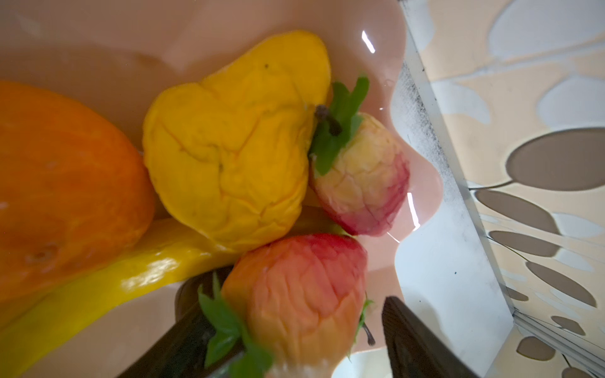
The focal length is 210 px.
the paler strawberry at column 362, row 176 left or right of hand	Right.
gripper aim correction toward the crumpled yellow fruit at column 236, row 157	Left by 2cm; up by 6cm.
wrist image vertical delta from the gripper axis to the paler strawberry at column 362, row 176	Up by 5cm.
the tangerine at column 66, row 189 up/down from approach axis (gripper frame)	Up by 6cm.
